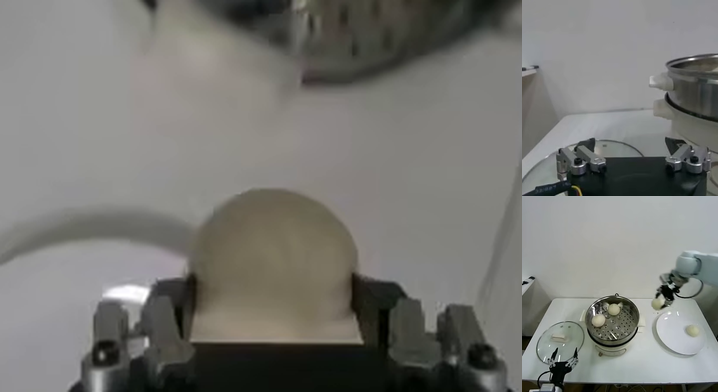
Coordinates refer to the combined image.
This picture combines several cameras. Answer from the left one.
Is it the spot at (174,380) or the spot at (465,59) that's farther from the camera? the spot at (465,59)
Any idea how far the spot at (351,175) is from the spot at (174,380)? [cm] 40.7 cm
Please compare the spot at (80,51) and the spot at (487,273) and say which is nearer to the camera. the spot at (80,51)
